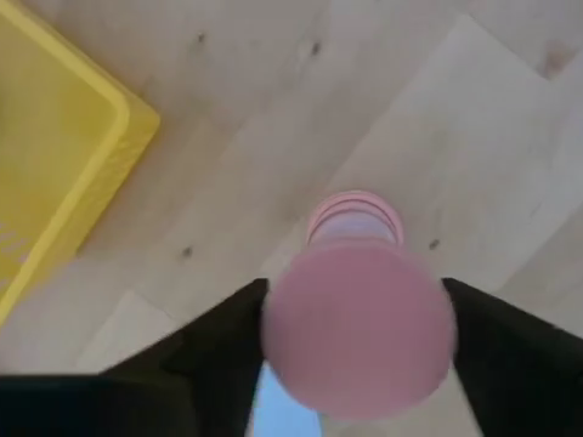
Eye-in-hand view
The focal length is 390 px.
Prompt: Is point (577, 369) at a shallower depth than the yellow tray at (13, 208)?
Response: Yes.

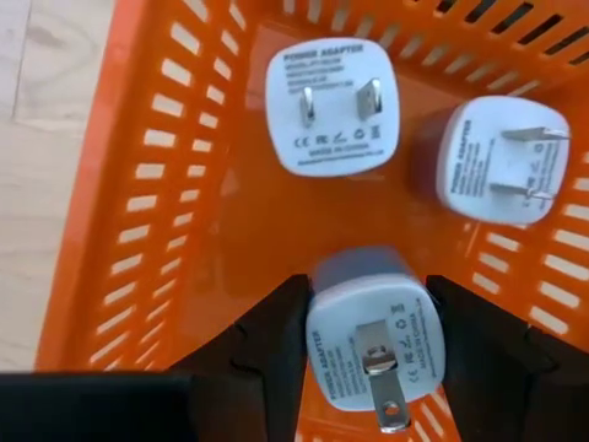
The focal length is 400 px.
Prompt: Is point (361, 125) at a shallower depth than point (415, 64)?
Response: Yes.

